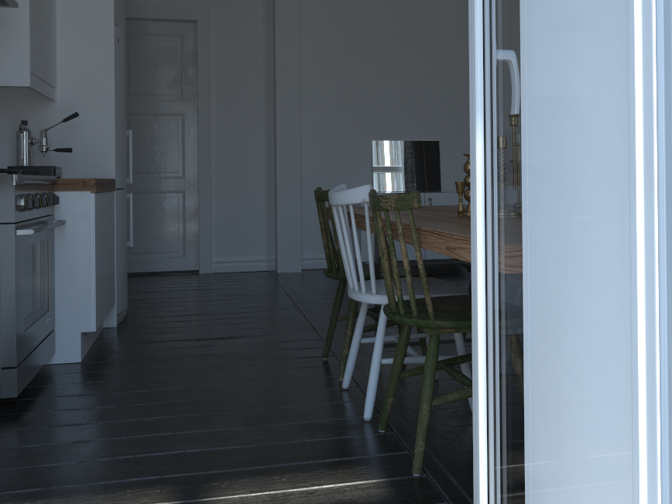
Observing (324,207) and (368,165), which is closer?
(324,207)

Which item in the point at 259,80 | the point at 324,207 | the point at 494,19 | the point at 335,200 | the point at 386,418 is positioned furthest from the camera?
the point at 494,19

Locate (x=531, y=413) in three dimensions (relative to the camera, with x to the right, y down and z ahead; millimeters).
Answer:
(3688, 3013, 13165)

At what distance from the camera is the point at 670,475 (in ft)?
2.72

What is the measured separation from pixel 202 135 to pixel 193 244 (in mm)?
1017

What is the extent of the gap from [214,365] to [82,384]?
577mm

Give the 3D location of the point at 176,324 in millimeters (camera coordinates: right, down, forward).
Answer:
(-961, 427, 4202)

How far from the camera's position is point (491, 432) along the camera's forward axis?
254 inches

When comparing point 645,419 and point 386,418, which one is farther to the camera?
point 386,418

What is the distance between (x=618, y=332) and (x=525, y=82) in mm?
5644

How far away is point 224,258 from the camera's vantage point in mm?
6468

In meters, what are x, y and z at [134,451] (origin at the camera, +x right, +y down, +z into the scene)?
(-0.64, 0.63, 2.27)

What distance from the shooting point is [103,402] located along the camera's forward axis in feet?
9.04

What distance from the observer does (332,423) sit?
2480 millimetres

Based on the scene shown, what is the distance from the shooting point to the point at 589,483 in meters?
13.5

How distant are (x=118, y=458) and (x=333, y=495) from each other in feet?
2.38

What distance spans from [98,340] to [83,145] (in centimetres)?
113

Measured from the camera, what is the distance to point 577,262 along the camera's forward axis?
1442 centimetres

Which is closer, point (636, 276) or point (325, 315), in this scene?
point (636, 276)

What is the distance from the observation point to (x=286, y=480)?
6.69 ft

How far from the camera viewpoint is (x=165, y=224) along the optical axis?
638 centimetres

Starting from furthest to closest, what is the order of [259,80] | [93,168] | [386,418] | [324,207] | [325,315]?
[259,80] > [325,315] > [93,168] > [324,207] > [386,418]

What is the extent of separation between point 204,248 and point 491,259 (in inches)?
111
